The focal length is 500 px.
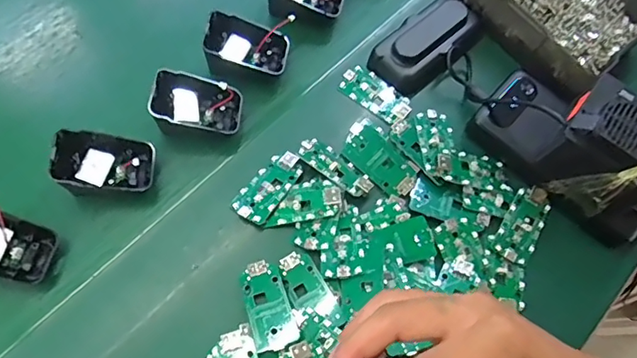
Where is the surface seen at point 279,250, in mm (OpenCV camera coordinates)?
(-29, 54, 370)

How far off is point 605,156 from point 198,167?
30.5cm

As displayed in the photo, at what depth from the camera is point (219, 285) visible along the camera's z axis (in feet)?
1.16

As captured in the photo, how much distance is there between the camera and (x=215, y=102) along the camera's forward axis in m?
0.41

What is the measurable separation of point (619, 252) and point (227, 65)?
353 mm

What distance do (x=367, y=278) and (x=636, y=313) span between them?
870mm

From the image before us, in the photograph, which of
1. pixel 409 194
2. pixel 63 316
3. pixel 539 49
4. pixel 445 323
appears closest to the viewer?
pixel 445 323

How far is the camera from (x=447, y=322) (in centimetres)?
24.2

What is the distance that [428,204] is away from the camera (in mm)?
393

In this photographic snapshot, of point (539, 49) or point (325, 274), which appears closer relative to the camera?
point (325, 274)

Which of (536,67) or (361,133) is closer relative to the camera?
(361,133)

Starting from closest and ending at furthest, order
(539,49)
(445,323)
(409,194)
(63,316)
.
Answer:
(445,323)
(63,316)
(409,194)
(539,49)

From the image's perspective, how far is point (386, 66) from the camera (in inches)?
17.03

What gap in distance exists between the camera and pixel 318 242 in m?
0.37

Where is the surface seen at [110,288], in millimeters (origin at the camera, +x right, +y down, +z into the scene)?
(-150, 80, 353)

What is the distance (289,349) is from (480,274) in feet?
0.51

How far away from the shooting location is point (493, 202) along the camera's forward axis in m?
0.40

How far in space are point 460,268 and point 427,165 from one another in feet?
0.29

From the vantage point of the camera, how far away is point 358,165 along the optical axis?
0.40 m

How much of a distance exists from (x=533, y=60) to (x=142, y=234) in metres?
0.36

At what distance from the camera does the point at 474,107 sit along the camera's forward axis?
43.7cm

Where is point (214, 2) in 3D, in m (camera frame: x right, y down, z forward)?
(-0.103, -0.172, 0.503)
